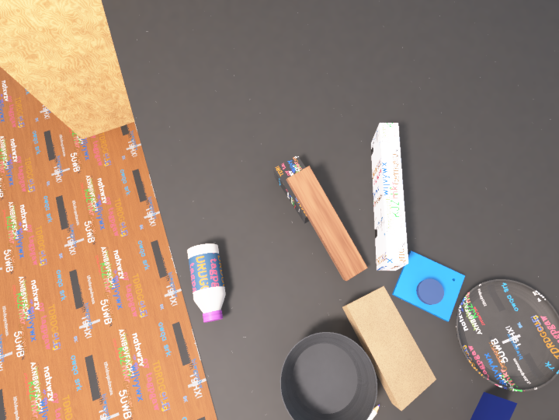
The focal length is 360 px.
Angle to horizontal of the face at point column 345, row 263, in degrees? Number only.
17

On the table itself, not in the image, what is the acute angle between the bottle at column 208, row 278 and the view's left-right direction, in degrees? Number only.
78

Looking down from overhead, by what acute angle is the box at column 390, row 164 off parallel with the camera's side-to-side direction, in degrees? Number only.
88

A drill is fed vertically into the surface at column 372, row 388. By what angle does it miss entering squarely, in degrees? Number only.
78

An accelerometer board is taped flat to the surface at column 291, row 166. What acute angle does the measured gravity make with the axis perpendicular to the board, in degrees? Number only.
0

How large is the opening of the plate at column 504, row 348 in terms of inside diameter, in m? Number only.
0.157

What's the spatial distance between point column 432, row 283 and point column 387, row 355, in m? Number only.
0.136

